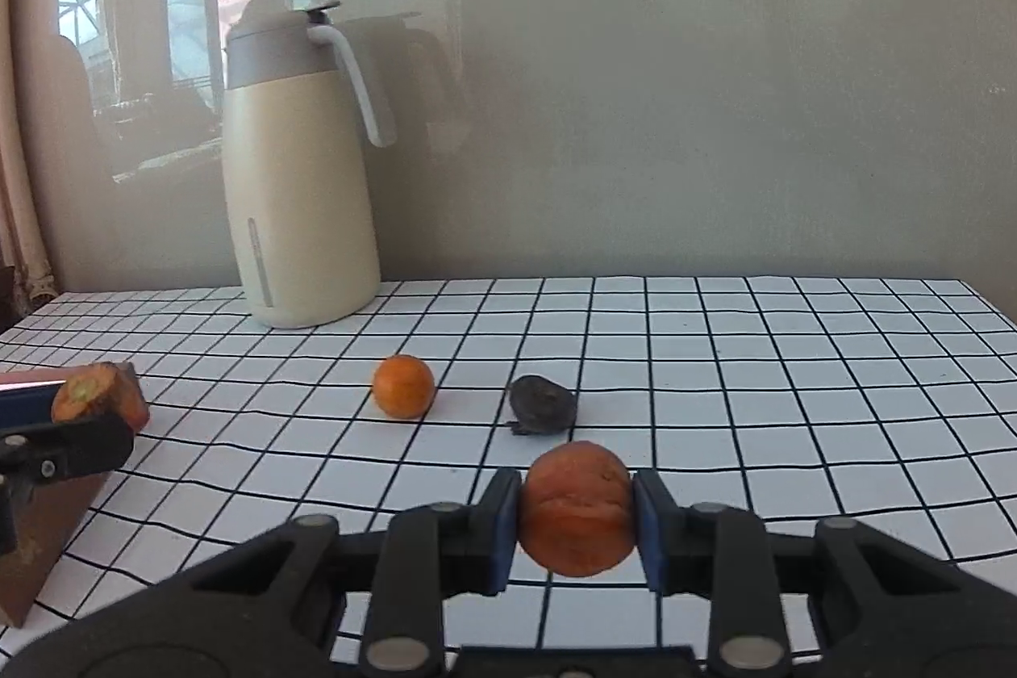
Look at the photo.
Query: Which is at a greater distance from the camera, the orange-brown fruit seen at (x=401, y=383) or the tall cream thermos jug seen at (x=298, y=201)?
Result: The tall cream thermos jug.
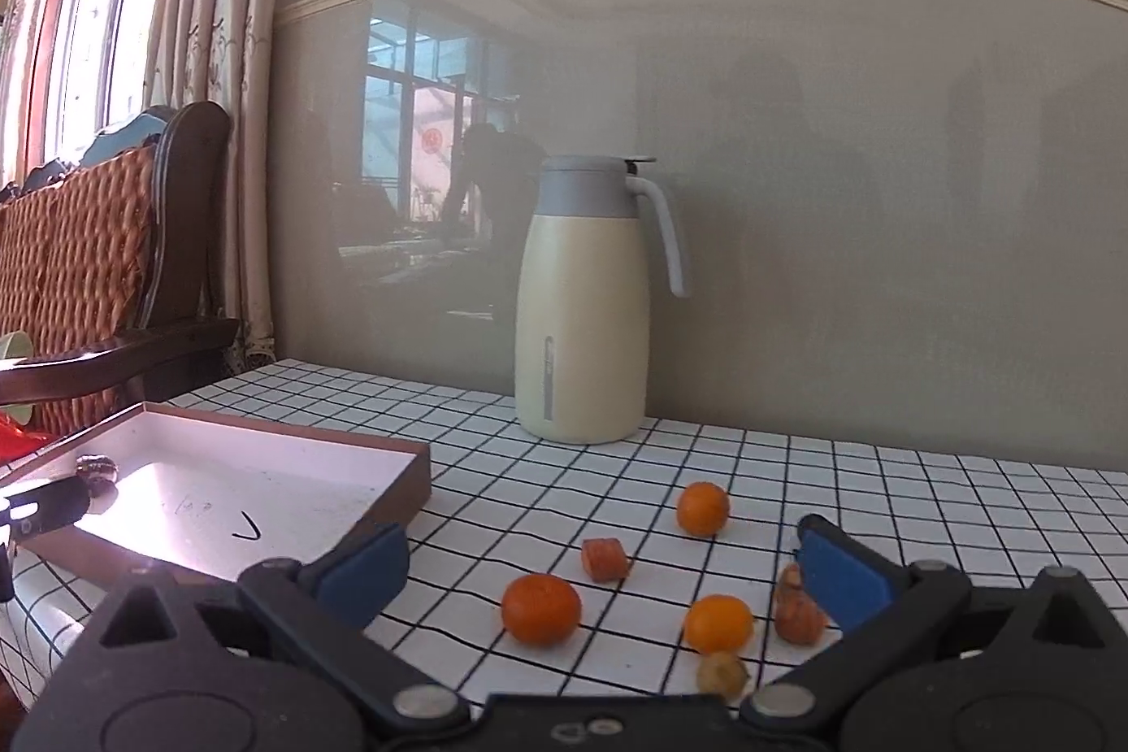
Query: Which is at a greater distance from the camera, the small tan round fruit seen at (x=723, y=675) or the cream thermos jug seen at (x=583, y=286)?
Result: The cream thermos jug.
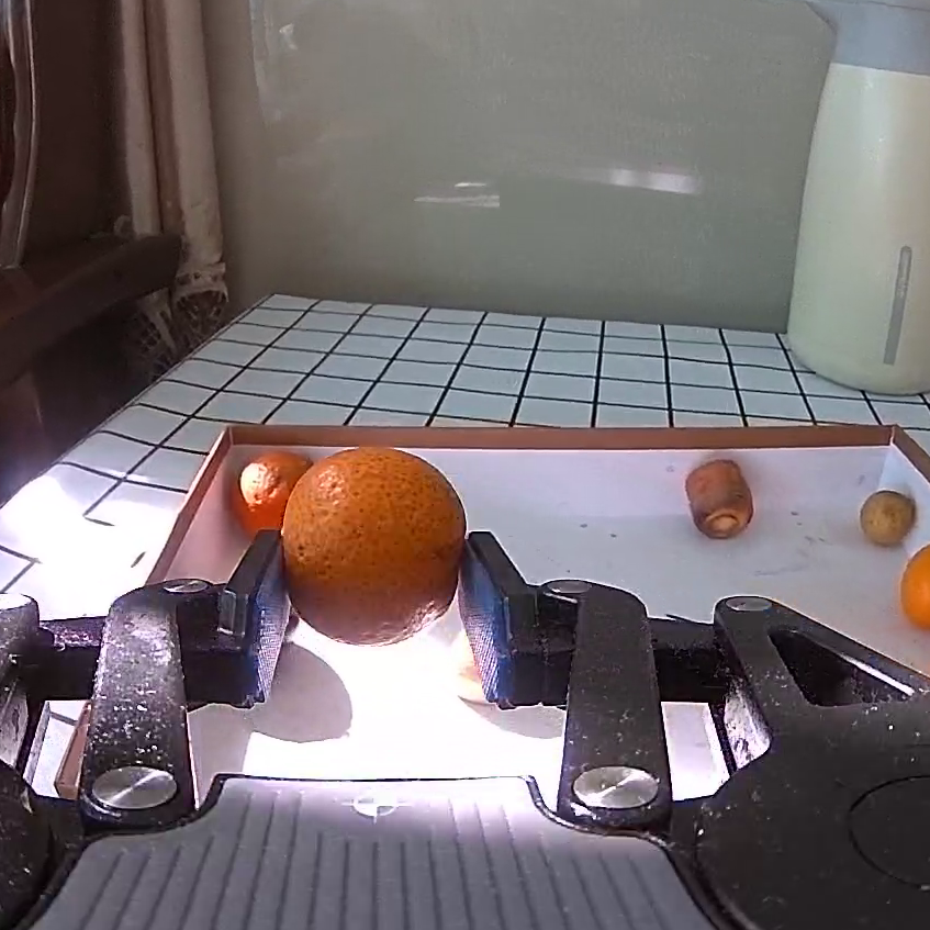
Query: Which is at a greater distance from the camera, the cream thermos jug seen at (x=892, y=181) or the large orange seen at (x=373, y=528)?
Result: The cream thermos jug.
